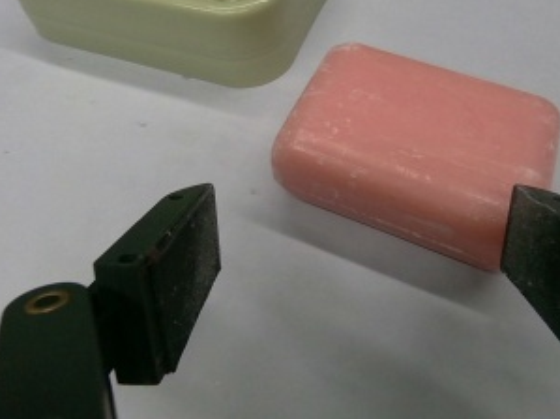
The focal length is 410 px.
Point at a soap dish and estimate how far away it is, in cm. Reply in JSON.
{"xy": [212, 25], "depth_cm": 14.1}
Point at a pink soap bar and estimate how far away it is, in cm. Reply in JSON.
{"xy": [411, 141], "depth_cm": 11.9}
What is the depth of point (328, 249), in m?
0.130
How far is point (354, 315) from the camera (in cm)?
12.0
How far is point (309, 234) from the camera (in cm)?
13.3
